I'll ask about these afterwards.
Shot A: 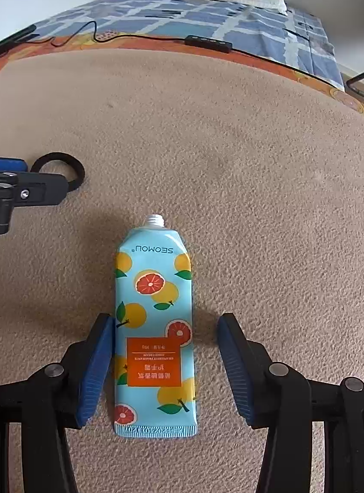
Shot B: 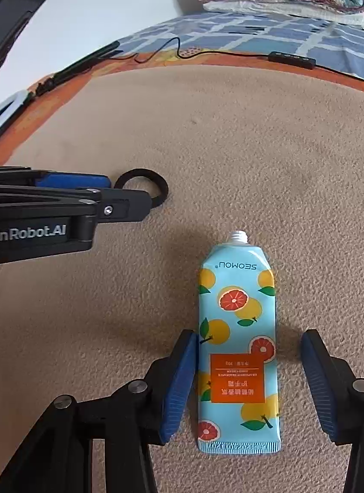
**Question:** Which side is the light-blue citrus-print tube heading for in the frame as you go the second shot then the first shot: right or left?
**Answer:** left

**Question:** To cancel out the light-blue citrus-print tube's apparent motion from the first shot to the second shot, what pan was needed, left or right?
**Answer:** right

